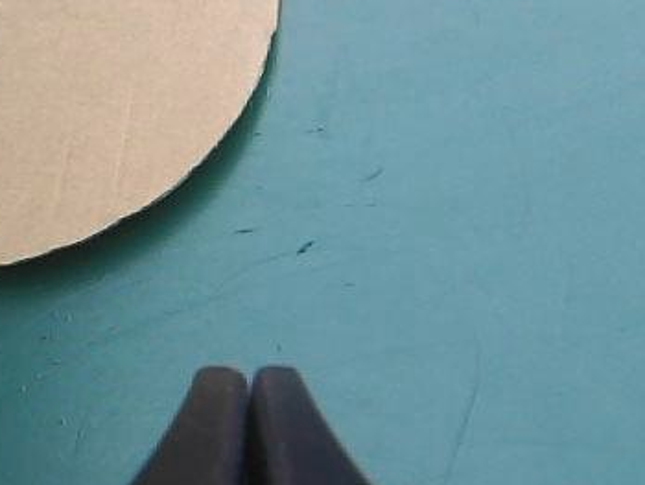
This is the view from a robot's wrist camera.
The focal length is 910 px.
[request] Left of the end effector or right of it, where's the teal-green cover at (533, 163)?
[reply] right
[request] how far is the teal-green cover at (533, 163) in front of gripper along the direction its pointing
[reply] 14.7 centimetres
